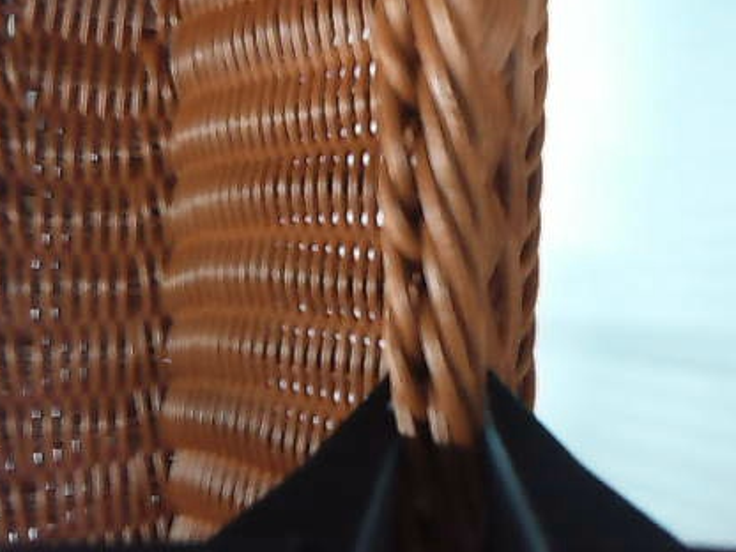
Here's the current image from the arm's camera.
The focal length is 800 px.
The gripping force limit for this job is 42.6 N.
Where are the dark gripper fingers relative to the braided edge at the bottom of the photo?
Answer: The dark fingers are on either side of the braided edge.
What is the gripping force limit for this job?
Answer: The gripping force limit is 42.6 N.
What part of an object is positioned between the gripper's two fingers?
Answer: The braided rim of a brown woven basket is between the fingers.
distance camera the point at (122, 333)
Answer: 26.0 cm
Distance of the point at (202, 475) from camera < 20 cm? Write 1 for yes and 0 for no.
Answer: 0
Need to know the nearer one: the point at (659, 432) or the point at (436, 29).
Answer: The point at (436, 29)
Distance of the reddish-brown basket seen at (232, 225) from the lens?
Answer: 24.0 cm
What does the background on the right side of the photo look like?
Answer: It is a pale, bluish-white, blurry surface.
